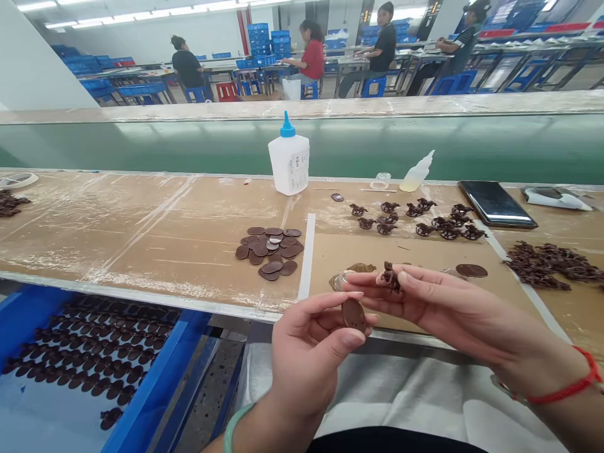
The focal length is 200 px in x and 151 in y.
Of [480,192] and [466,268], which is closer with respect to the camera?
[466,268]

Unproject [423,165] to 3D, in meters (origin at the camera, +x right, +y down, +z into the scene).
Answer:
(0.237, -0.158, 0.418)

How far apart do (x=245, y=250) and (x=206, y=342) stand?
0.311 meters

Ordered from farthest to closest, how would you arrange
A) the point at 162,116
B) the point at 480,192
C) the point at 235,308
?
the point at 162,116
the point at 480,192
the point at 235,308

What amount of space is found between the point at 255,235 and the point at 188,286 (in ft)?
0.510

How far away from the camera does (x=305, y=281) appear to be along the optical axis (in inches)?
12.18

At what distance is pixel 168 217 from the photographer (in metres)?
0.415

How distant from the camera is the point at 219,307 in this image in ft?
0.918

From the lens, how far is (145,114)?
42.04 inches

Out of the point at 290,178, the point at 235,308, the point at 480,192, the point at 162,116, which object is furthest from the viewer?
the point at 162,116

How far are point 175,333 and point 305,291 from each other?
0.270m

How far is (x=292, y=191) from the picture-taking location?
0.451 meters

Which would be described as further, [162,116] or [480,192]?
[162,116]

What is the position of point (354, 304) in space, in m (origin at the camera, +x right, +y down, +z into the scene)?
(0.045, 0.091, 0.181)

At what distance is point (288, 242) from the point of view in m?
0.359

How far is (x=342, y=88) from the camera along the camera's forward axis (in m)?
3.285

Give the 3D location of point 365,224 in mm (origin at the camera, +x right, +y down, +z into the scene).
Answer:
(118, -5, 390)

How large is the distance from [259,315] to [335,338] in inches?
5.99

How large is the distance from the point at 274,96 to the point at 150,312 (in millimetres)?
3596

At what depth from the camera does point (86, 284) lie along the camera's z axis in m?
0.303

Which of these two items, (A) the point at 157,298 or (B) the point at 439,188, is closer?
(A) the point at 157,298

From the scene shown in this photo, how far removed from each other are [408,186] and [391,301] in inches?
14.52

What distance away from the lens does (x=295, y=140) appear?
356mm
